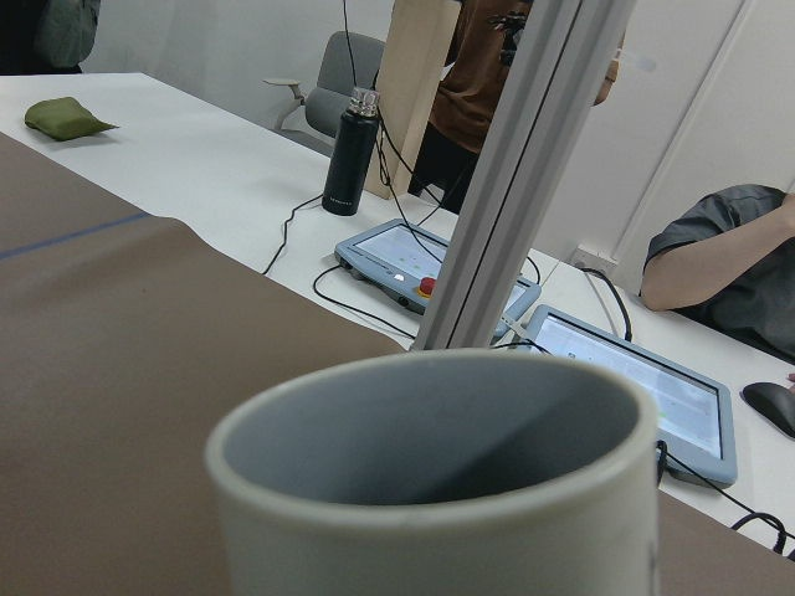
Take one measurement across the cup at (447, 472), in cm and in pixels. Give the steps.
True size ≈ 8.0 cm
Endpoints: (209, 472), (654, 472)
Size in the image = 654 - 209 = 445 px
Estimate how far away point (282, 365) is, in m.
0.515
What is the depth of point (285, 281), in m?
0.835
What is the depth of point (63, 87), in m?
1.262
